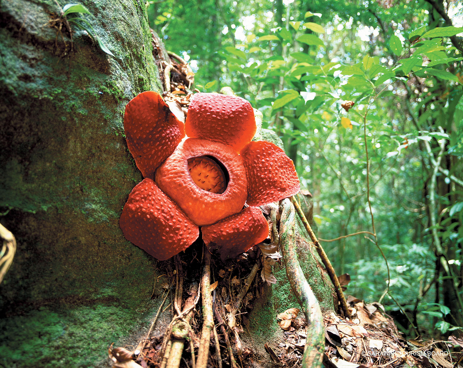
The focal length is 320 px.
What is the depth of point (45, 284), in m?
0.828
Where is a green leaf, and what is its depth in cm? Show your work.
Position in the image: (441, 74)
Edge pixels: (424, 69), (458, 79)
Span in the image = sqrt((458 - 424)**2 + (79 - 69)**2) = 35 px
True span ~ 15.3 cm
Distance from the camera = focal length * true span / span in the image = 320 * 15.3 / 35 = 139.9 cm
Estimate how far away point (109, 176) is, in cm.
96.5
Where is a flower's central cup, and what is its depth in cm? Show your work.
Position in the image: (207, 174)
Edge pixels: (188, 158), (224, 191)
Span in the image = sqrt((224 - 188)**2 + (191 - 158)**2) = 49 px
True span ~ 16.6 cm
Distance from the camera = focal length * true span / span in the image = 320 * 16.6 / 49 = 108.4 cm
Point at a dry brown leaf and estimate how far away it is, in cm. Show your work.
Position in the image: (352, 330)
Edge pixels: (336, 326), (367, 333)
Span in the image = sqrt((367 - 336)**2 + (333 - 326)**2) = 32 px
True span ~ 12.8 cm
Distance from the camera = focal length * true span / span in the image = 320 * 12.8 / 32 = 128.0 cm
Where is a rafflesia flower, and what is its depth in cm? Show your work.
Position in the image: (201, 176)
Edge pixels: (126, 138), (268, 227)
Span in the image = sqrt((268 - 126)**2 + (227 - 138)**2) = 168 px
True span ~ 55.1 cm
Distance from the camera = focal length * true span / span in the image = 320 * 55.1 / 168 = 105.0 cm
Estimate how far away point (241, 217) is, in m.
1.070
